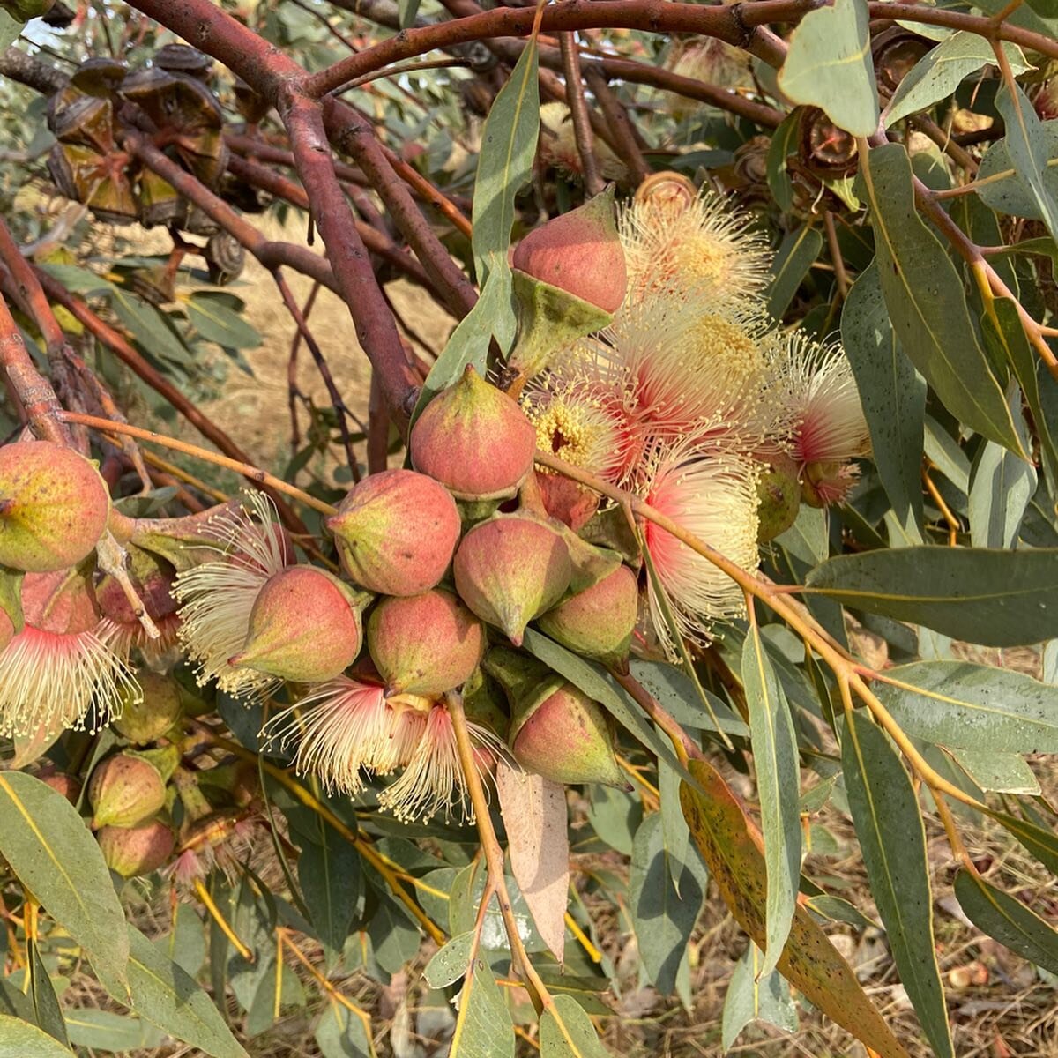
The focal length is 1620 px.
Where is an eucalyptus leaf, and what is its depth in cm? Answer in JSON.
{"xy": [930, 301], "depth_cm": 40.3}
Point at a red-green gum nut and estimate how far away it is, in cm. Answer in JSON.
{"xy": [474, 440], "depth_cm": 38.6}
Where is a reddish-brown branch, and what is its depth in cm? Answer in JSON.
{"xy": [347, 254], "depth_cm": 45.3}
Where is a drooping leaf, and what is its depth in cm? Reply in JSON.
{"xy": [773, 793], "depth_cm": 39.4}
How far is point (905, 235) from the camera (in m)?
0.405
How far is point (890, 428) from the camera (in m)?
0.470
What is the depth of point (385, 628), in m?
0.395
